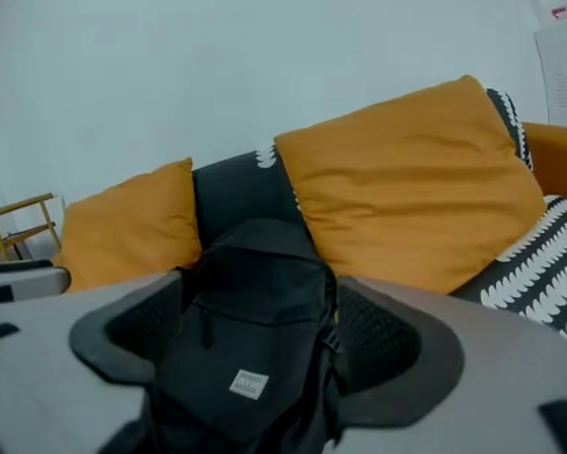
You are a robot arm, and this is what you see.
From the look of it, the point at [378, 244] is 30 cm from the camera.
From the lens, the point at [179, 96] is about 43 cm away.
From the viewpoint of this photo, the point at [161, 18] is 32 cm away.
The extra depth of the point at [205, 222] over the point at [397, 138] is 18 cm.
Relative to the camera, the point at [303, 150] sits at a depth of 37 cm.
The estimated distance from the point at [205, 222] to the point at [378, 244] is 38 cm.
